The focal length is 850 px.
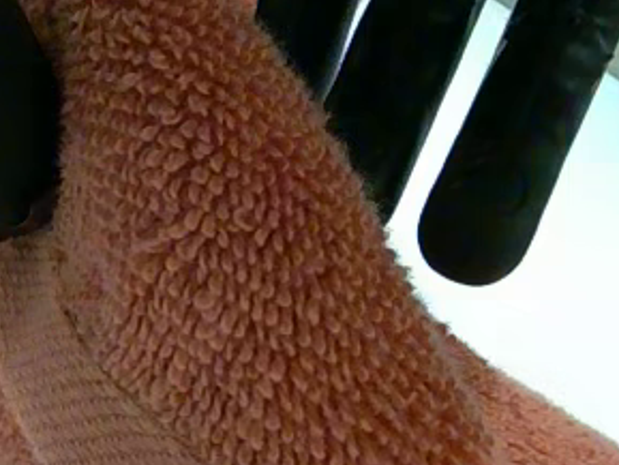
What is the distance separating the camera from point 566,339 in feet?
1.049

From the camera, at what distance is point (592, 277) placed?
0.367m

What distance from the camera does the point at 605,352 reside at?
12.79 inches

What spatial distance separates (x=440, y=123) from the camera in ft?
1.386

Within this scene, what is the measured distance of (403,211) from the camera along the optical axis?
340mm

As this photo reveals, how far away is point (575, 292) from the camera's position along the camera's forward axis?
35.0 centimetres
